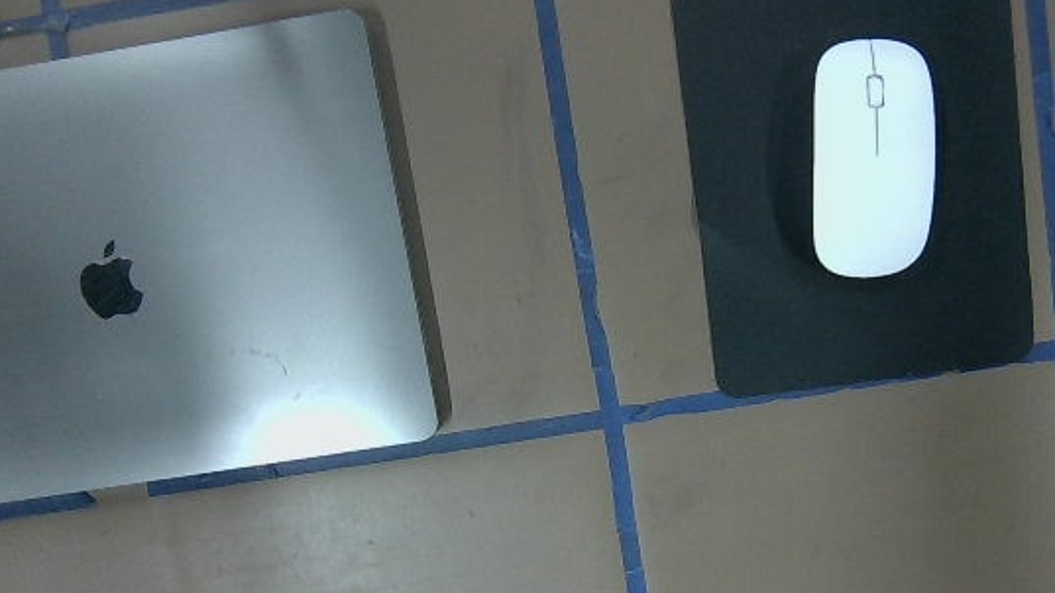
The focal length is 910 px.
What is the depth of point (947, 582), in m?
0.490
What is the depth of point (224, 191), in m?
0.455
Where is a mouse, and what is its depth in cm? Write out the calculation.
Location: (871, 81)
Edges: (873, 38), (873, 277)
Apparent size = 277 - 38 = 239 px
True size ~ 11.3 cm
Distance = focal length * true size / apparent size = 910 * 11.3 / 239 = 43.0 cm
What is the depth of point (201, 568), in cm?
49.3
